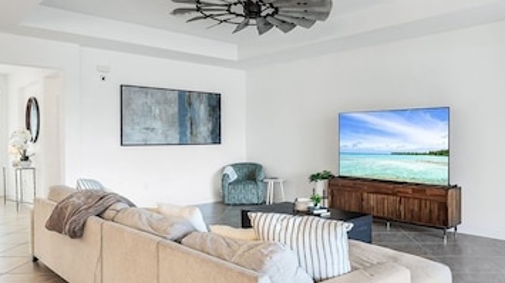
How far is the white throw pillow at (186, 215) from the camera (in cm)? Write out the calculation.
Edge pixels: (158, 204), (208, 228)
Real span: about 36.8 cm
Span in pixels = sqrt((208 - 158)^2 + (228 - 204)^2) = 55 px
Focal length: about 400 px
Depth = focal length * real span / span in pixels = 400 * 36.8 / 55 = 267.6 cm
